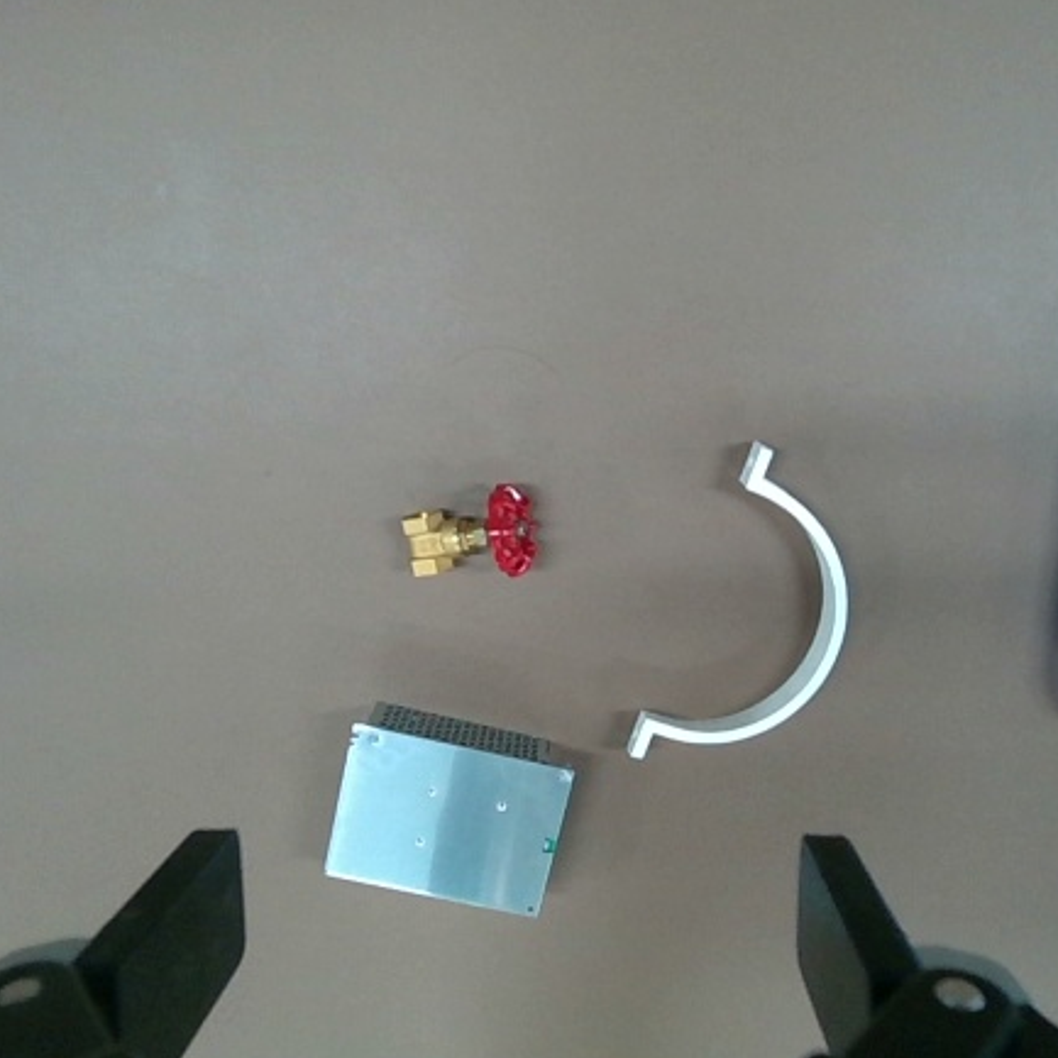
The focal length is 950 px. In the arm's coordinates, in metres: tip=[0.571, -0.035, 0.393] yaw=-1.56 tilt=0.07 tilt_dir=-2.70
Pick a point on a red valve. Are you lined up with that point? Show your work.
Red valve: pixel (509, 524)
Spot straight below the gripper: (543, 533)
Gap right in the picture ≈ -0.018 m
Gap up in the picture ≈ 0.012 m
Picture right, in the arm's axes = (cos(yaw), sin(yaw)) = (cos(-1.56), sin(-1.56)) = (0.011, -1.000)
Picture up, in the arm's axes = (-sin(yaw), cos(yaw)) = (1.000, 0.011)
Move = gap right × picture right + gap up × picture up = -0.018 × (0.011, -1.000) + 0.012 × (1.000, 0.011) = (0.012, 0.018) m
Goal = tip + move = (0.571, -0.035) + (0.012, 0.018) = (0.583, -0.017) m
Length of the move = √(0.012² + 0.018²) = 0.022 m
Lined up (within 0.02 m)? 0.022 ≥ 0.02, so no
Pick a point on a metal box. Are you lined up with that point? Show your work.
Metal box: pixel (450, 805)
Spot straight below the gripper: (543, 533)
Gap right in the picture ≈ -0.058 m
Gap up in the picture ≈ -0.153 m
Picture right, in the arm's axes = (cos(yaw), sin(yaw)) = (cos(-1.56), sin(-1.56)) = (0.011, -1.000)
Picture up, in the arm's axes = (-sin(yaw), cos(yaw)) = (1.000, 0.011)
Move = gap right × picture right + gap up × picture up = -0.058 × (0.011, -1.000) + (-0.153) × (1.000, 0.011) = (-0.154, 0.056) m
Goal = tip + move = (0.571, -0.035) + (-0.154, 0.056) = (0.417, 0.021) m
Length of the move = √((-0.154)² + 0.056²) = 0.164 m
Lined up (within 0.02 m)? 0.164 ≥ 0.02, so no
